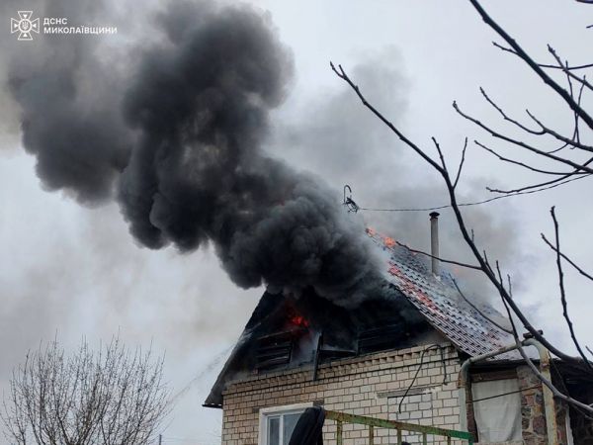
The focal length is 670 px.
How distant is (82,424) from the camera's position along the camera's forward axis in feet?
44.4

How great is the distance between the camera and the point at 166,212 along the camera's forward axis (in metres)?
12.4

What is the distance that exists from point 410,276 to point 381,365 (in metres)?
2.47

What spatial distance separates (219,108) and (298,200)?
2362 mm

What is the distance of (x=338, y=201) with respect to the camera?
12.8m

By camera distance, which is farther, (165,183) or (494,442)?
(165,183)

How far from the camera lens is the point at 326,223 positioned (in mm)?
12094

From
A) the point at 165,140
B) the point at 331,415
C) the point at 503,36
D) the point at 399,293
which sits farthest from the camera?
the point at 165,140

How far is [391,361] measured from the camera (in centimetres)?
1020

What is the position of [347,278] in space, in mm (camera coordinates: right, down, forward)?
(856, 939, 11273)

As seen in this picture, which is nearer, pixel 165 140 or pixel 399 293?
pixel 399 293

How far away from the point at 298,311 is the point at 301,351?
76 centimetres

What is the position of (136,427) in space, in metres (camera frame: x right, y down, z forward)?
(-3.33, 4.28, 13.98)

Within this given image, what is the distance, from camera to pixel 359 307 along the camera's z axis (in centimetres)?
1111

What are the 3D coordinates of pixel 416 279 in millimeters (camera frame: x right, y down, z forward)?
(2218, 1050, 12383)

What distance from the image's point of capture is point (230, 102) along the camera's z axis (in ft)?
41.6

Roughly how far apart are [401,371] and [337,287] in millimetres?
1905

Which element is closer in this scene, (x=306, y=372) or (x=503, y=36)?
(x=503, y=36)

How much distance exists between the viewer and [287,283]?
11.9 metres

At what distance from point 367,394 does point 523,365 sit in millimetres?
2579

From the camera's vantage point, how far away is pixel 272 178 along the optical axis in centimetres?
1282

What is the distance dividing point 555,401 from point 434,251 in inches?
213

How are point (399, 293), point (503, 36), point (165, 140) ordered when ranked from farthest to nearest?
point (165, 140) > point (399, 293) > point (503, 36)
